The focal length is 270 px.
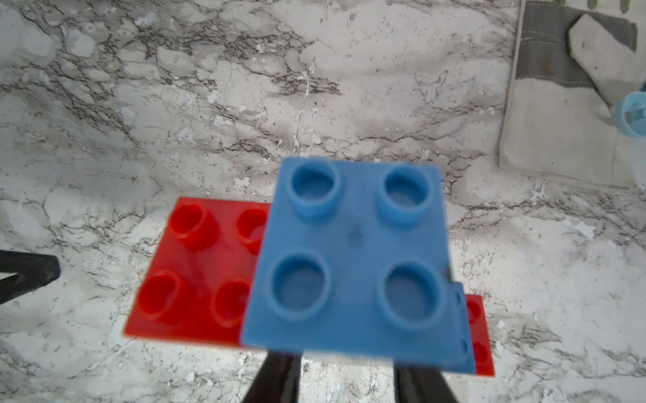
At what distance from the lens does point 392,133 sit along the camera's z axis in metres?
0.264

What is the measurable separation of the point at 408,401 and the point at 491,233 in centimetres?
23.5

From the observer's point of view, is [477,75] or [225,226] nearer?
[225,226]

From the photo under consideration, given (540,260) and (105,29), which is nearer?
(540,260)

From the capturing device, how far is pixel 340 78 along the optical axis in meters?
0.267

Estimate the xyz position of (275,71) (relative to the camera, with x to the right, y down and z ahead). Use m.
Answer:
(-0.046, -0.121, 0.270)

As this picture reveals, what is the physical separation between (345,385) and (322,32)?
31.9cm

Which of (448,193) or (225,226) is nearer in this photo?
(225,226)

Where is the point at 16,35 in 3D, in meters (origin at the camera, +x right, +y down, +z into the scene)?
(-0.298, -0.153, 0.281)

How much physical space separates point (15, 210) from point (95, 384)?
16.9cm

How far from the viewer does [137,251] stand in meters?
0.274

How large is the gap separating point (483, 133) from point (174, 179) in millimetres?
306

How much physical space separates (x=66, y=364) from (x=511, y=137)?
1.515 ft

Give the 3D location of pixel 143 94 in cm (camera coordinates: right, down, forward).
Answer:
(-17.4, -9.9, 27.5)

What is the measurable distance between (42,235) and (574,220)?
511 millimetres

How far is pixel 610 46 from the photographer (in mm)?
245

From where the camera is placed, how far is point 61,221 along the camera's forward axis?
27.7 centimetres

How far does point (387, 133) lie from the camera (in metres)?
0.265

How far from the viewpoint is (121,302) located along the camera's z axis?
0.274 m

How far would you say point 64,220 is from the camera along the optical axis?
27.7 centimetres

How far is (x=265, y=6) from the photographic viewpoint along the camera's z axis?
0.271 meters
